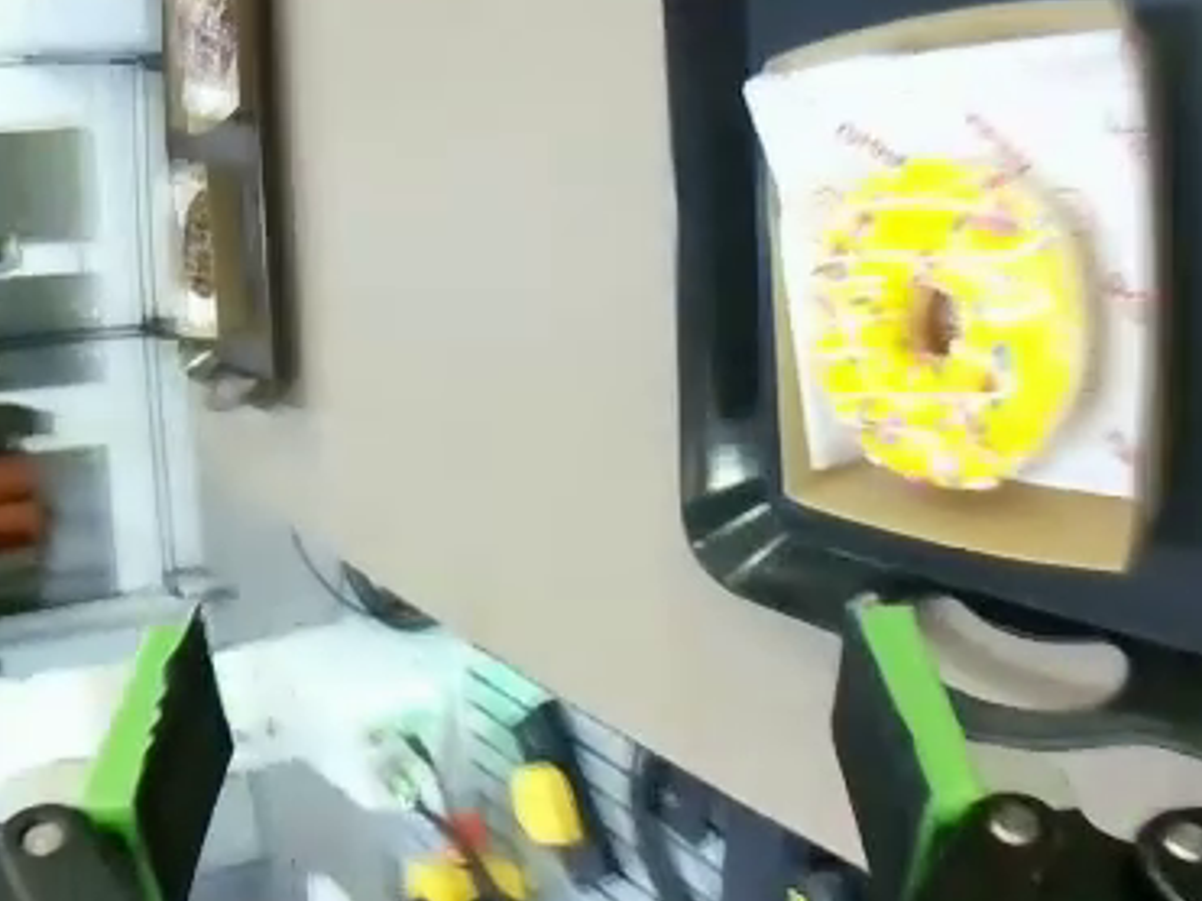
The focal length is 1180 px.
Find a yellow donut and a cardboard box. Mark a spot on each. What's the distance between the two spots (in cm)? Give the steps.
Yellow donut: pixel (947, 270), depth ≈ 31.1 cm
Cardboard box: pixel (1028, 523), depth ≈ 32.0 cm
Gap across the image ≈ 8.0 cm
Depth gap = 32.0 - 31.1 = 0.9 cm
Straight-line distance = √(gap across the image² + depth gap²) = √(8.0² + 0.9²) = 8.1 cm
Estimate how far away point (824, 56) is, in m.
0.36
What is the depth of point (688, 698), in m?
0.49
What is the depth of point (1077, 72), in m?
0.29
